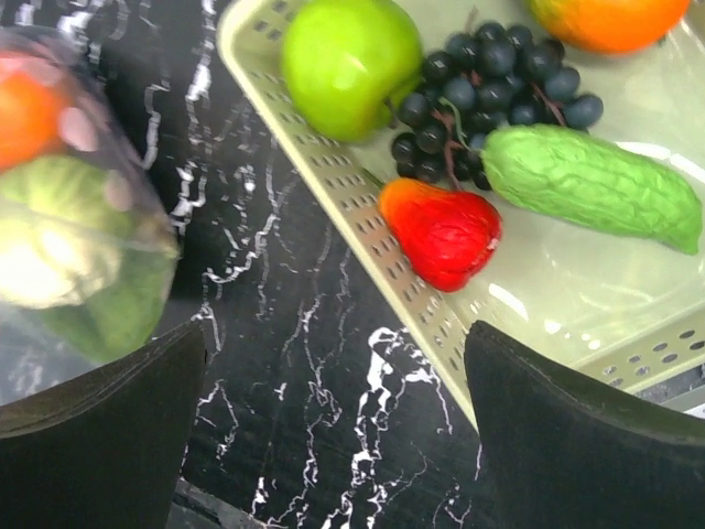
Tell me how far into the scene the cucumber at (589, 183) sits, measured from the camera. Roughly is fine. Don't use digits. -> twenty-three centimetres
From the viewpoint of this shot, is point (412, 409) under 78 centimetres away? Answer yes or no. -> yes
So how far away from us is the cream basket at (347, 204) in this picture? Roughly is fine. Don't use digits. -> twenty-seven centimetres
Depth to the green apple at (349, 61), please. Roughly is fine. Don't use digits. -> twenty-four centimetres
